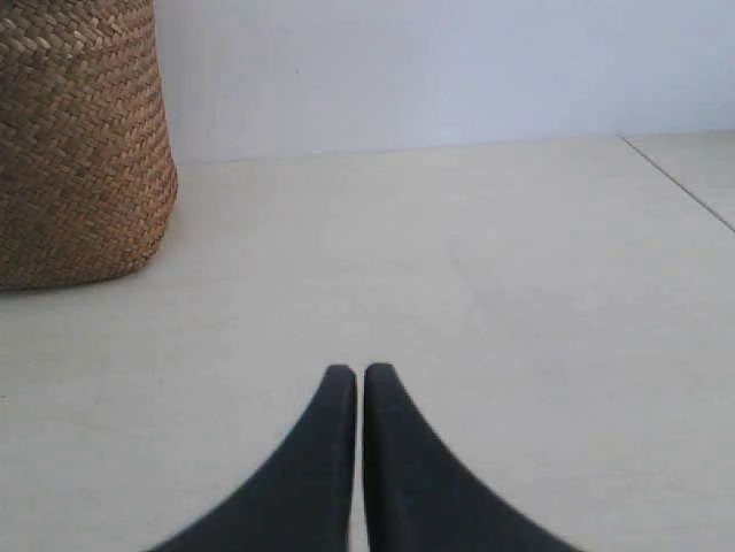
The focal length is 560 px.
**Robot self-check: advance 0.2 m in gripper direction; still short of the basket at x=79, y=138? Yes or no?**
Yes

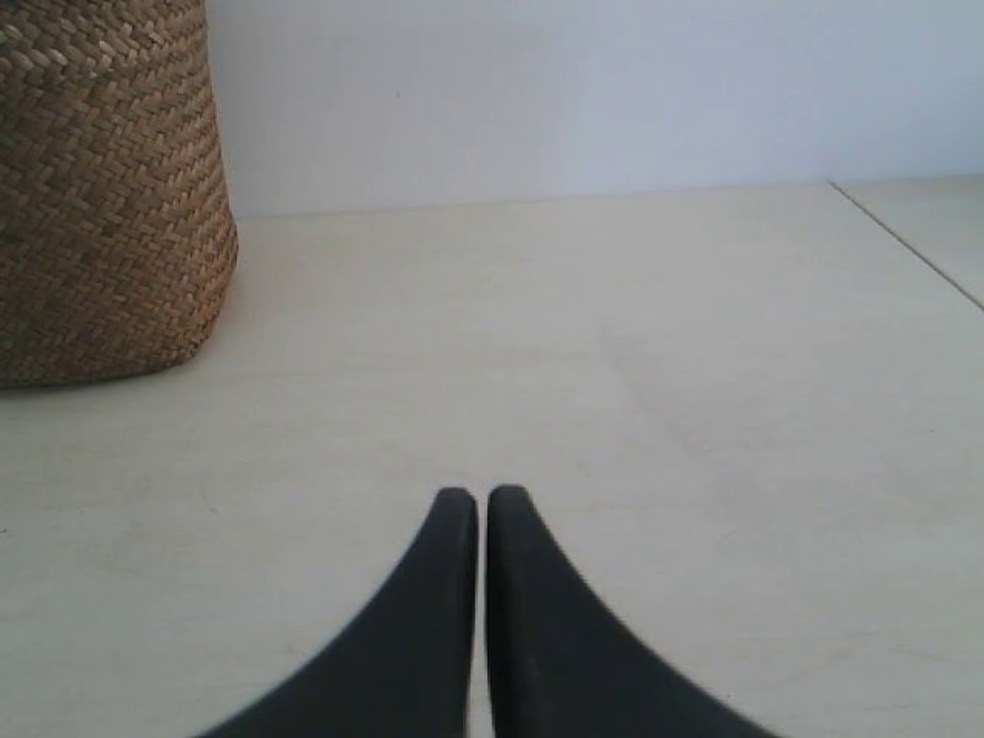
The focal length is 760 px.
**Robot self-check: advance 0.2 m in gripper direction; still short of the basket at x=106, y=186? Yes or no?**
Yes

